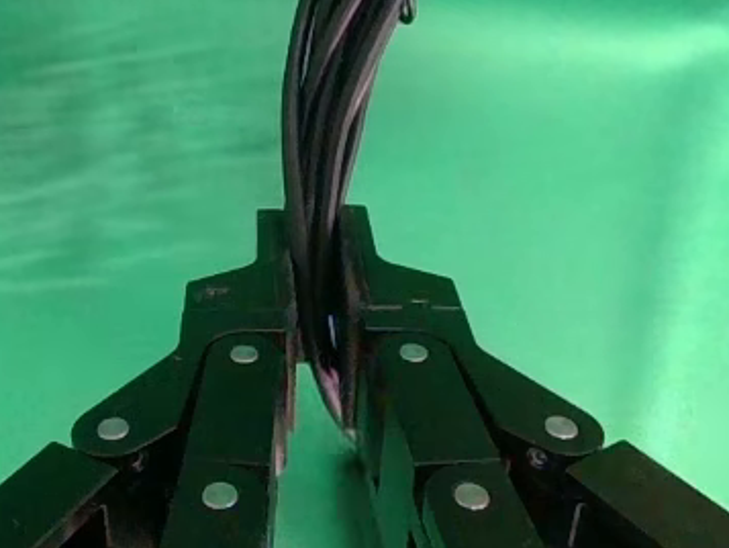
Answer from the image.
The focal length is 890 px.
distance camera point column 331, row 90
134 mm.

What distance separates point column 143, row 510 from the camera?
98 mm.

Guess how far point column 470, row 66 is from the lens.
229 mm.

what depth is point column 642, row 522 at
92 mm.

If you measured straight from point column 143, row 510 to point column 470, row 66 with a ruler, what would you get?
161 mm.

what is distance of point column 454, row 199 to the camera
238 mm.

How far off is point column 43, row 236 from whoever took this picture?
195 mm.

